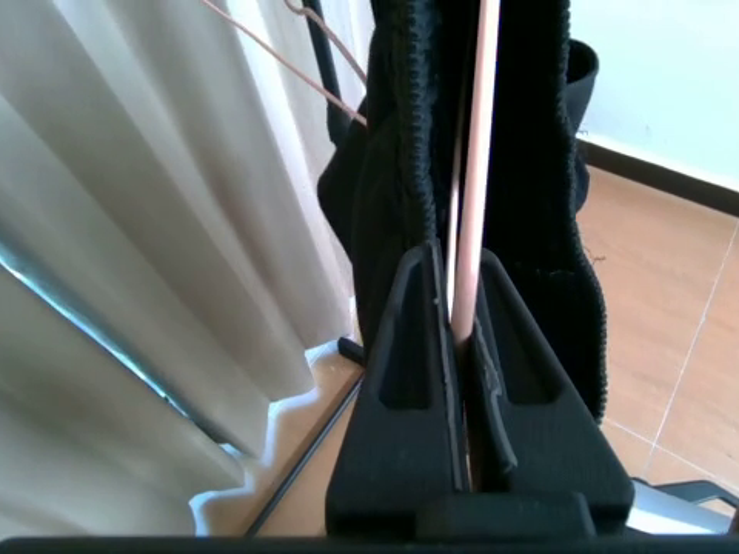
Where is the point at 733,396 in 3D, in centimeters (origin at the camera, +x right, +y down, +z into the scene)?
(89.1, 29.3, 114.8)

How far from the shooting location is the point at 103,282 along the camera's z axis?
2.424 feet

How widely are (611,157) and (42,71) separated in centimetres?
156.2

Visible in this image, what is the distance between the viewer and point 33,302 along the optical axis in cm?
67.0

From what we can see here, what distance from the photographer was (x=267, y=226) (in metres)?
1.002

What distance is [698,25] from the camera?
1.198 meters

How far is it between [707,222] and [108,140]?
5.224 ft

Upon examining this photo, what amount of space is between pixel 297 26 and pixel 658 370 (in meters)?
1.139

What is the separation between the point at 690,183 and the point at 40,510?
1.784 meters

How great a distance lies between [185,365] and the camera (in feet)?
3.091

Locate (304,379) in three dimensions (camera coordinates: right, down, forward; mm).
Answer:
(-164, 264, 1311)

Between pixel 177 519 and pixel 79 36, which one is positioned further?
pixel 177 519

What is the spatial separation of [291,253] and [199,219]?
284 mm

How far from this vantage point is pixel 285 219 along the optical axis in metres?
0.995

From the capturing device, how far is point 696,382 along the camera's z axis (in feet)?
3.886

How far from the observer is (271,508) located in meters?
1.194

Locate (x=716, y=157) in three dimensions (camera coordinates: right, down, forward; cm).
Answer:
(103.3, -35.6, 140.3)

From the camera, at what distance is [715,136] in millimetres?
1364

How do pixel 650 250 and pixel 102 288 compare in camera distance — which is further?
pixel 650 250

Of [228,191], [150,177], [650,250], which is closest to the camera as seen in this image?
[150,177]

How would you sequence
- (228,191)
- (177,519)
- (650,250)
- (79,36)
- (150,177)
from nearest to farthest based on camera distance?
(79,36)
(150,177)
(228,191)
(177,519)
(650,250)

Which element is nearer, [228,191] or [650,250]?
[228,191]

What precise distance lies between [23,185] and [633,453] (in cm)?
124.0
